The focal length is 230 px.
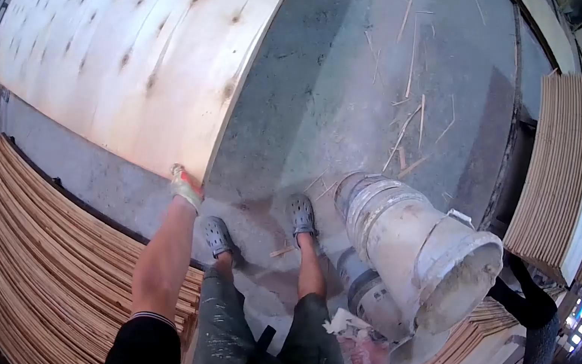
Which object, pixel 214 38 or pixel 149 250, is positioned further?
pixel 214 38

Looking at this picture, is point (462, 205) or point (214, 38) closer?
point (214, 38)

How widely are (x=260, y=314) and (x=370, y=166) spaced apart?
3.500 feet

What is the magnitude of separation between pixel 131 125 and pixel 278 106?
0.633 meters

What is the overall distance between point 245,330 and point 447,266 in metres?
0.541

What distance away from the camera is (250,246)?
1.151 metres

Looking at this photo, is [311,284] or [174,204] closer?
[174,204]

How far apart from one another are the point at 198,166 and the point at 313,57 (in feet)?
2.399

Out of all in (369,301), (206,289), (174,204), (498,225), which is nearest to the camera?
(174,204)

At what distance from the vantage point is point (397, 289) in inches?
18.29

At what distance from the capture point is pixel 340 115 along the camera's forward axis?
103.2 centimetres

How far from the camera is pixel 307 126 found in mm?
1040

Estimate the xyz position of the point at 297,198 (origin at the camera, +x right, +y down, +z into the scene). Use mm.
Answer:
(29, 74, 1056)

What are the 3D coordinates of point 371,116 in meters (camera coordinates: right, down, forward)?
(0.391, -0.321, 1.050)

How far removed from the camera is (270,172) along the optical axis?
3.514ft

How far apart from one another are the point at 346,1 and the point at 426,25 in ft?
1.664

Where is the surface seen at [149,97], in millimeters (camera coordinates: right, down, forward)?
(-420, -243, 552)

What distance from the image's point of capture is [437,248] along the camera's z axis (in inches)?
16.14

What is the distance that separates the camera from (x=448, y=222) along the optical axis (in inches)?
18.32

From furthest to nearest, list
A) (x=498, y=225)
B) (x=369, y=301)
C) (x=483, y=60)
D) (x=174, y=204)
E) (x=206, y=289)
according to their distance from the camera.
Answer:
(x=498, y=225)
(x=483, y=60)
(x=369, y=301)
(x=206, y=289)
(x=174, y=204)

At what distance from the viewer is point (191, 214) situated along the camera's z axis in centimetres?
49.9

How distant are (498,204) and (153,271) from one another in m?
1.956

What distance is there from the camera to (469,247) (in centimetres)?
34.9
